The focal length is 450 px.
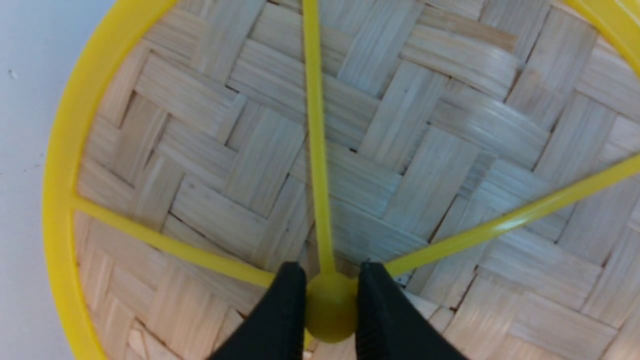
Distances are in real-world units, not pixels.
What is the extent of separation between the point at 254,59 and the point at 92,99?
5.4 cm

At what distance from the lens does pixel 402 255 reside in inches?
4.77

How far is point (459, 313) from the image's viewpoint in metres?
0.121

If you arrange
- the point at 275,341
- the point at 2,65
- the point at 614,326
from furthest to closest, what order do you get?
the point at 2,65, the point at 614,326, the point at 275,341

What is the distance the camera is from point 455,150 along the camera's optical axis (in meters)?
0.119

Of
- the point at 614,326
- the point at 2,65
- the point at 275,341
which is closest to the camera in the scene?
the point at 275,341

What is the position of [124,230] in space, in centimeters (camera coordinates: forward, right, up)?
(14.2, -6.2, -1.4)

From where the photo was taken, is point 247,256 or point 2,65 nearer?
point 247,256

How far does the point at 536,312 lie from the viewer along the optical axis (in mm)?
121

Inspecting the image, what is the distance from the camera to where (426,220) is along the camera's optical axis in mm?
121

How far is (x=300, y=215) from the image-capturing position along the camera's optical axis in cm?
12.6

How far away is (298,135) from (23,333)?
14.1cm

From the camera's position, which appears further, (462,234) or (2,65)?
(2,65)

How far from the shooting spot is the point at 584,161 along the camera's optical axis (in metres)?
0.117

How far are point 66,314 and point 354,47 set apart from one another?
0.125m

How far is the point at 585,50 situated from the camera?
116 mm

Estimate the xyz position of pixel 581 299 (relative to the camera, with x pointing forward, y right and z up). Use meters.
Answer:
(0.120, 0.069, -0.030)

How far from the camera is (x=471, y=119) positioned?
0.387ft

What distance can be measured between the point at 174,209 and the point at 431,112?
8.0cm

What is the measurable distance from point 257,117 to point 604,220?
0.319 feet

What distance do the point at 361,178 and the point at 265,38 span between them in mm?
48

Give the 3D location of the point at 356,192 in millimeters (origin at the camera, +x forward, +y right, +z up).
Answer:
(123, 9, -2)

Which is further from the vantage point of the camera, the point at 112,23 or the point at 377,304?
the point at 112,23
